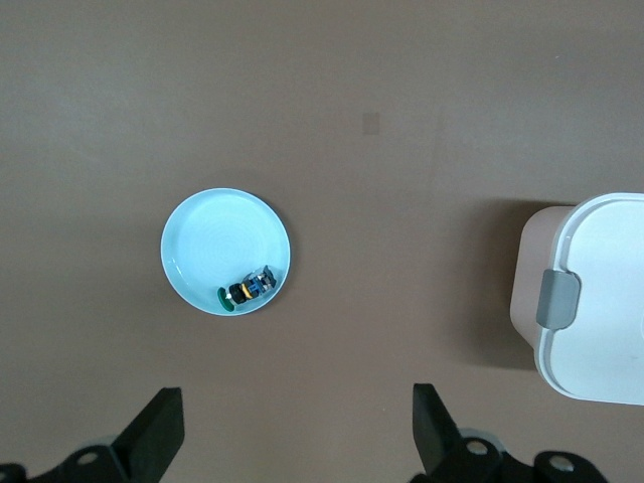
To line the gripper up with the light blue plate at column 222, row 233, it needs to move 14 cm left.
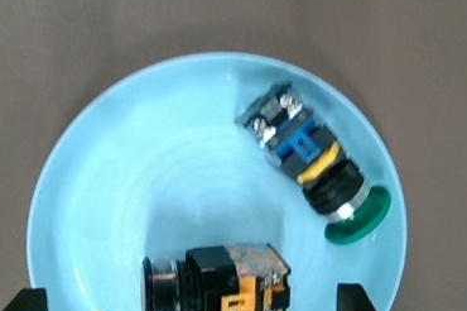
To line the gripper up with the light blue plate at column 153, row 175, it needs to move 3 cm left.
